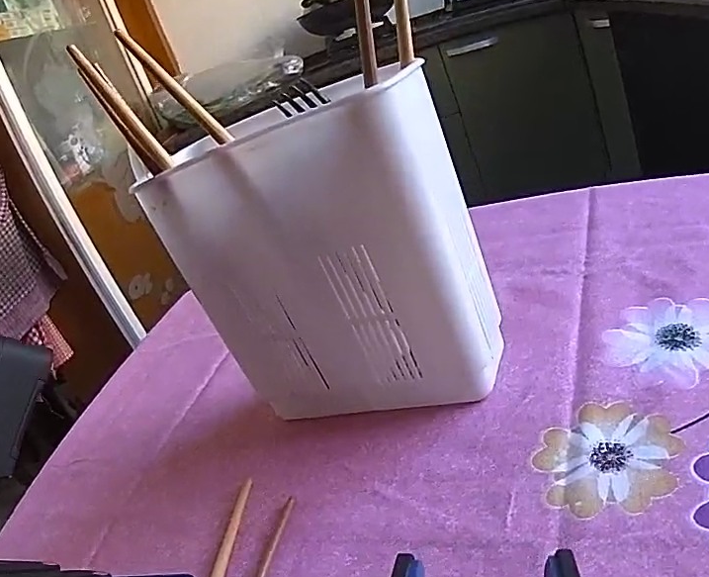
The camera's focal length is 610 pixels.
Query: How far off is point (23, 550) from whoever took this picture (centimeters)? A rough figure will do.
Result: 36 centimeters.
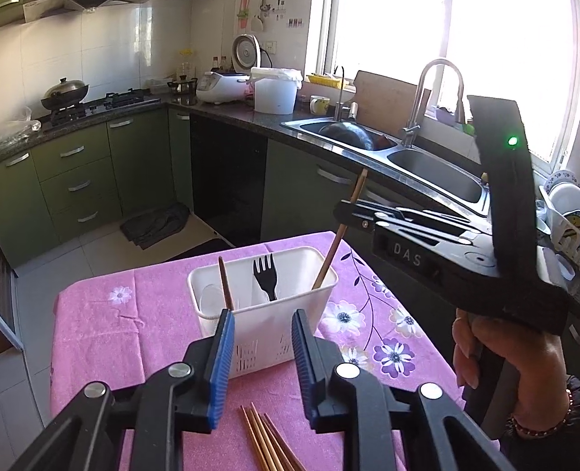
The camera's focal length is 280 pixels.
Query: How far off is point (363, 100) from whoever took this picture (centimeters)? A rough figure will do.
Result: 121 centimeters.
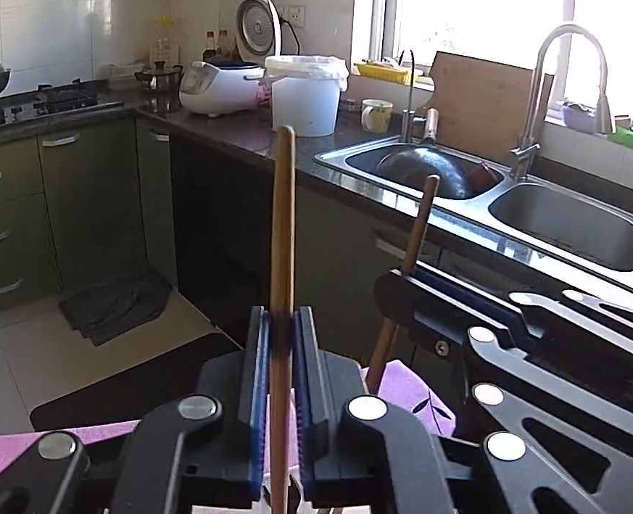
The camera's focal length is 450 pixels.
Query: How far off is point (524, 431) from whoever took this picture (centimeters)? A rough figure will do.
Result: 8 centimeters.
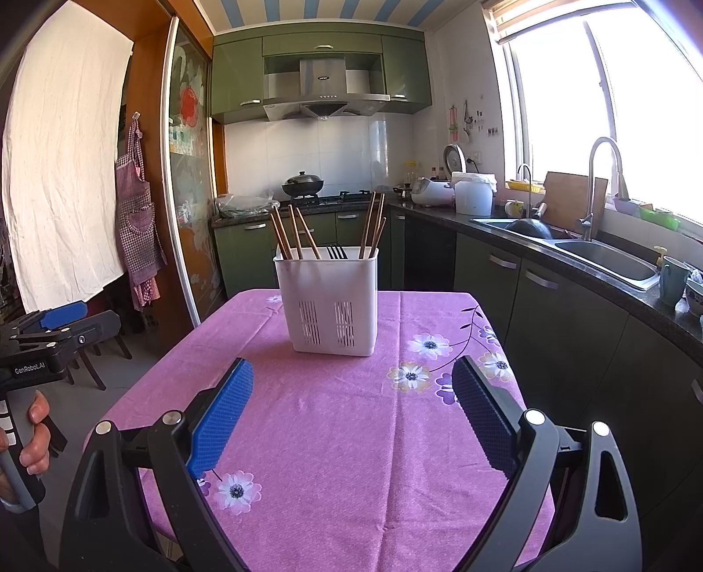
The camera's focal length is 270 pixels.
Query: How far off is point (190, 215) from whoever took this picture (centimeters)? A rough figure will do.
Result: 137 centimeters.
